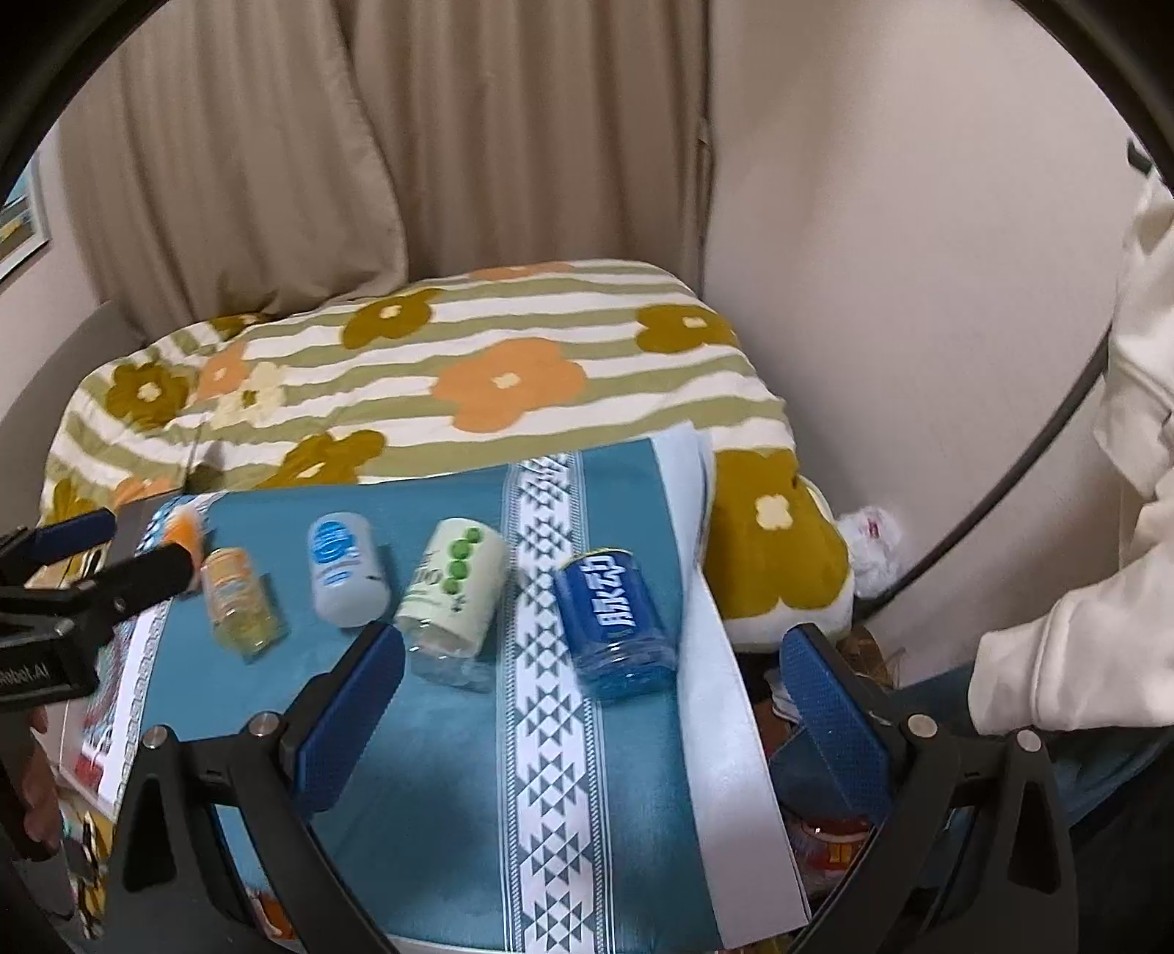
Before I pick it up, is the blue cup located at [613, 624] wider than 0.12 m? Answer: no
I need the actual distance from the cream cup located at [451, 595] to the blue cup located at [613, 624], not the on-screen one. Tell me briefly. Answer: About 0.106 m, straight-line.
